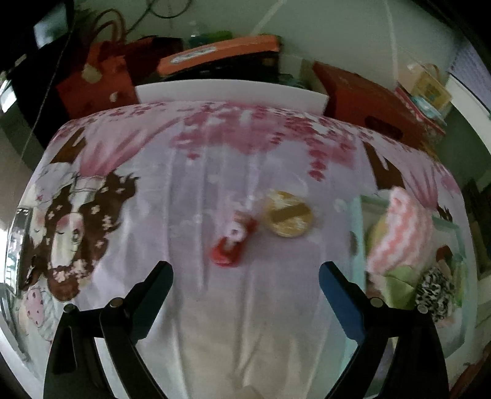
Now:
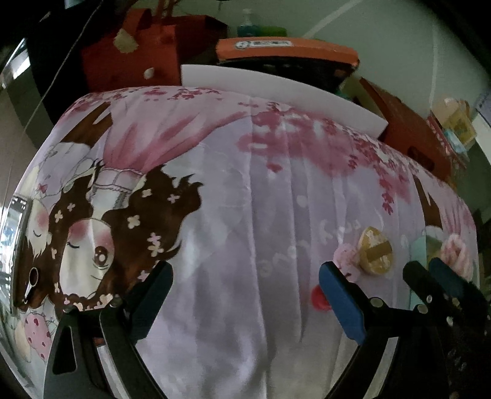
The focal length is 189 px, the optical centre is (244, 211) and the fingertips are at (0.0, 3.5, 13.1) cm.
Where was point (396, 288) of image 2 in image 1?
[326, 251]
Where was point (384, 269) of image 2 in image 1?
[296, 230]
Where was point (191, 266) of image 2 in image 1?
[126, 234]
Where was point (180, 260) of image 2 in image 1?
[120, 230]
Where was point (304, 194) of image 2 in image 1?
[216, 172]
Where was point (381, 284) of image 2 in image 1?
[301, 246]
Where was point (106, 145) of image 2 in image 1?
[81, 161]
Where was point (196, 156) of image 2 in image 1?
[137, 158]
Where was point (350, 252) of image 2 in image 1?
[239, 211]
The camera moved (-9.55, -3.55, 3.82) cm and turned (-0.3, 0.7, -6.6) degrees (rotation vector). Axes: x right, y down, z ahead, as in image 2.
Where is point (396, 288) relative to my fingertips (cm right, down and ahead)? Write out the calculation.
Same point in image 1: (326, 251)
Lens distortion: too large to triangulate
Estimated depth ~ 15.2 cm
Right of the camera ~ 17.6 cm
Down from the camera ~ 8.9 cm
From the fingertips = (right, down, depth) - fingertips = (17.6, 8.9, 15.2) - (0.0, 3.5, 13.1) = (17.6, 5.4, 2.1) cm
If I closed now, would that point be between the fingertips? no
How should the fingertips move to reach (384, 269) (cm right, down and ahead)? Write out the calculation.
Same point in image 1: (296, 230)
Lens distortion: too large to triangulate
Estimated depth ~ 14.8 cm
Right of the camera ~ 14.3 cm
Down from the camera ~ 6.0 cm
From the fingertips = (right, down, depth) - fingertips = (14.3, 6.0, 14.8) - (0.0, 3.5, 13.1) = (14.3, 2.5, 1.7) cm
If I closed now, would that point be between the fingertips? no
